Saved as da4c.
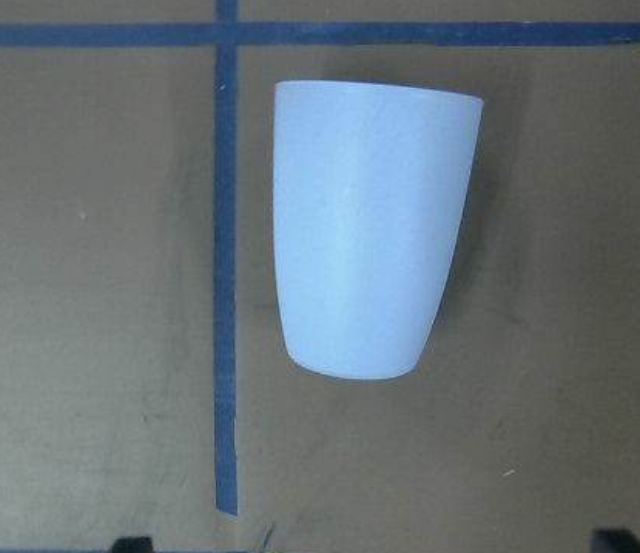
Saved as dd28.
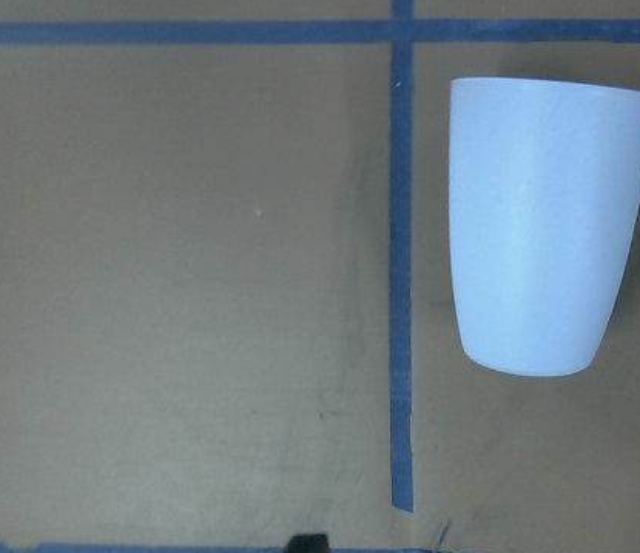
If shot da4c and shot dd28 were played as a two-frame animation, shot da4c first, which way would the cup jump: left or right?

Right

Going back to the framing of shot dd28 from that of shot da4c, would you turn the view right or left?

Left

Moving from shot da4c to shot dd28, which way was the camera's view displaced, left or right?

Left

